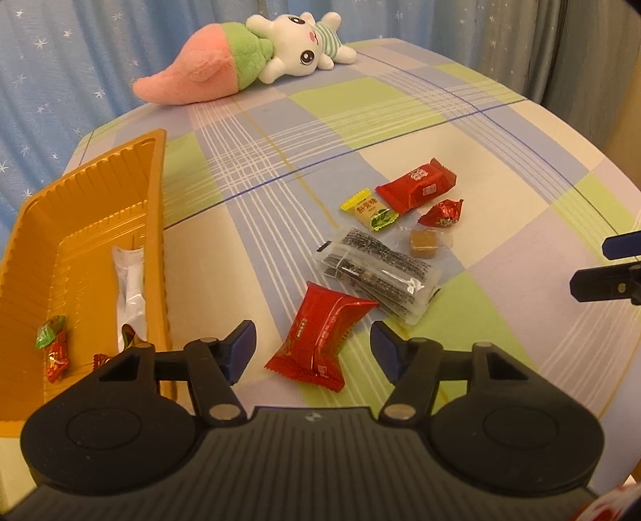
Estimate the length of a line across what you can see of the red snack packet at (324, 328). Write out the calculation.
Real size ≈ 5.8 cm
Edge pixels: (302, 381), (340, 292)
Size in the image = sqrt((340 - 302)^2 + (381 - 292)^2) = 97 px
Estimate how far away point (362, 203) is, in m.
0.246
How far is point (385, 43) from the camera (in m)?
0.564
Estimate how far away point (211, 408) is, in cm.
6.1
